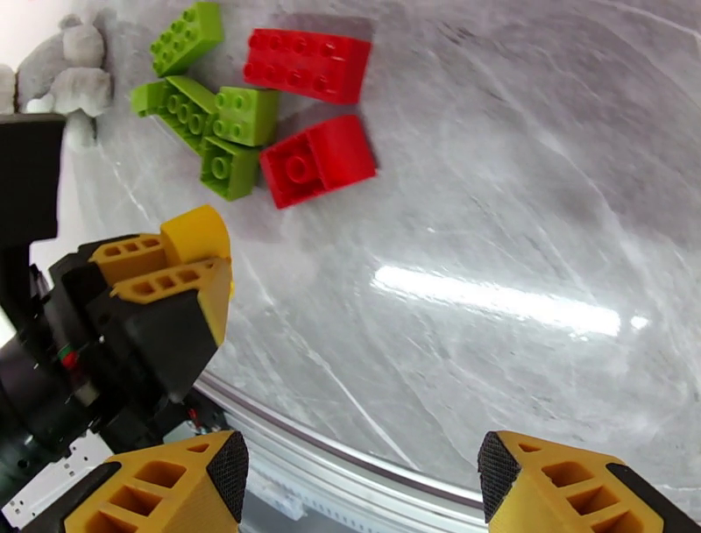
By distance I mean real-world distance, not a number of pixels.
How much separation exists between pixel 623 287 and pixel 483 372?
0.088m

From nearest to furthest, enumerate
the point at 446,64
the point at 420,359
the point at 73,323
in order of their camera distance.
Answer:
the point at 73,323 → the point at 446,64 → the point at 420,359

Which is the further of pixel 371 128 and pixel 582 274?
pixel 371 128

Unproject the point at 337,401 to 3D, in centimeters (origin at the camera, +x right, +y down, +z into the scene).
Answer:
(-1.7, 9.7, 25.9)

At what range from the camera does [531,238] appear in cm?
14.8

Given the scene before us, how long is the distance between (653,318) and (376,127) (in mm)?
159

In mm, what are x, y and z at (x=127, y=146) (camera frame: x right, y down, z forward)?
(-236, -122, 302)

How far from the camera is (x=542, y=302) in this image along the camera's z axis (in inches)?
6.11

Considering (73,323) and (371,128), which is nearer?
(73,323)

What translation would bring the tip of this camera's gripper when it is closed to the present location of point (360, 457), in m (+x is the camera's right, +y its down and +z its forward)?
(-0.003, 0.108, 0.191)

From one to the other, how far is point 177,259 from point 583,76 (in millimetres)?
199

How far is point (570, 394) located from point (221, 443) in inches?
6.60

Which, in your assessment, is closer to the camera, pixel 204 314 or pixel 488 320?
pixel 204 314

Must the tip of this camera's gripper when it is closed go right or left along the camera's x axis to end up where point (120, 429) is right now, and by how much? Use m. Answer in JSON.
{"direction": "left", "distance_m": 0.096}

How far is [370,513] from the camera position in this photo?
0.312 metres

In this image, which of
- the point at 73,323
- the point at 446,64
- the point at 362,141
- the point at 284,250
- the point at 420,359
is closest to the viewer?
the point at 73,323

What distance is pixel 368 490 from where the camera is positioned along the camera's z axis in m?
0.295

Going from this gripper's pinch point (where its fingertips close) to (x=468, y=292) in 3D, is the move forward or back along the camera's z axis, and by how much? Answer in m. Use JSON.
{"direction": "forward", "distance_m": 0.084}

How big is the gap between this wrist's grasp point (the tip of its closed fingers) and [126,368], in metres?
0.103

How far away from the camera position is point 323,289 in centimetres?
22.3

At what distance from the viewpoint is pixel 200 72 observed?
21.3 centimetres

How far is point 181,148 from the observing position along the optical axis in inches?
9.85

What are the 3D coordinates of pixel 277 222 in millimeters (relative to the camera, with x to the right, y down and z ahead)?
(-51, -28, 224)

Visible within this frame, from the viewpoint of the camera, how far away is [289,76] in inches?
6.07

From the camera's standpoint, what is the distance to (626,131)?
4.26 inches

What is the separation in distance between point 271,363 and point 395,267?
0.152 metres

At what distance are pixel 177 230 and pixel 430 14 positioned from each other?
6.13 inches
